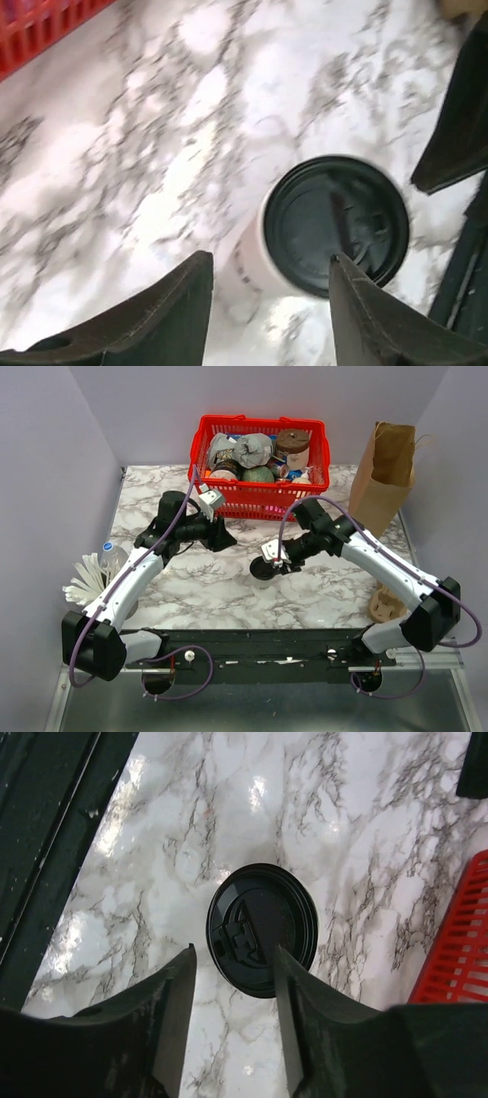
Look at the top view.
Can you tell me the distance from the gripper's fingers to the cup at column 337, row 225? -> 5.5 inches
